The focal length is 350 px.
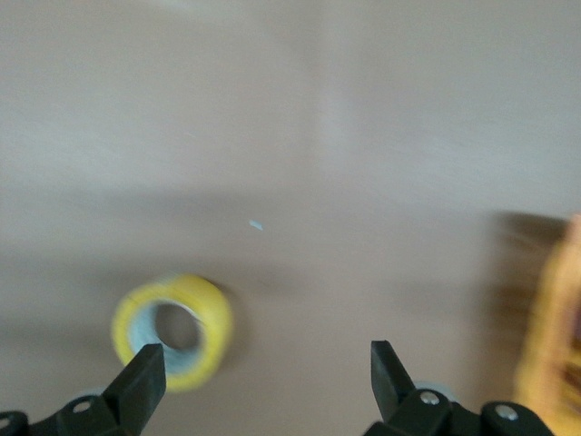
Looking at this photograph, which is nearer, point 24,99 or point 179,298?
point 179,298

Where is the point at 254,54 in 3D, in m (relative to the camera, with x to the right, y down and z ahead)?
(-0.040, -0.174, 0.370)

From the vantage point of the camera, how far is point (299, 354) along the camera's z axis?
391 millimetres

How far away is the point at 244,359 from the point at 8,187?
13.28 inches

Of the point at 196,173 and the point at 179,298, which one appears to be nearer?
the point at 179,298

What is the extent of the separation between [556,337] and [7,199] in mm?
582

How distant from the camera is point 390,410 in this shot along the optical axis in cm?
11.9

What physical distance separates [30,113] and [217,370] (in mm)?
361

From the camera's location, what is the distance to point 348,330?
38.4 centimetres

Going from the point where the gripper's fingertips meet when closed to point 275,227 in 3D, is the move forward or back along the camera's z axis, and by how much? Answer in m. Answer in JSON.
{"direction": "forward", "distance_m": 0.218}

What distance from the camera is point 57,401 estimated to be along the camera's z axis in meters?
0.419

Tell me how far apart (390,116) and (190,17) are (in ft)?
0.779

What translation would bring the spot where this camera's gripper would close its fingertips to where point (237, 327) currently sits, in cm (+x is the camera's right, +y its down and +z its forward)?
(-5.1, 6.2, 23.0)

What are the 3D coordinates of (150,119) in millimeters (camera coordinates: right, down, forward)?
(-156, -110, 384)

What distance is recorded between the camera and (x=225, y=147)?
0.380 meters

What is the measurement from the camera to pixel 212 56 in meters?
0.373

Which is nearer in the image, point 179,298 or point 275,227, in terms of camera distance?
point 179,298

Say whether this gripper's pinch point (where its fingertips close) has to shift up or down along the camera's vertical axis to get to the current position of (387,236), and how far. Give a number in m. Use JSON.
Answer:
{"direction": "up", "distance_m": 0.042}

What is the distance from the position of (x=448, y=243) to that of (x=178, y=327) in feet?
1.020

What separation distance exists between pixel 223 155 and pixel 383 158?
6.70 inches

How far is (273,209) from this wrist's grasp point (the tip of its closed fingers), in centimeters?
22.8

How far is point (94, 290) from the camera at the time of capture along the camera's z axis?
0.404m

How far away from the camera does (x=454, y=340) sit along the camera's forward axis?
14.66 inches

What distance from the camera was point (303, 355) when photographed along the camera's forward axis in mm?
390

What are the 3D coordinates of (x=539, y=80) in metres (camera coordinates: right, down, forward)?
(0.248, -0.140, 0.350)
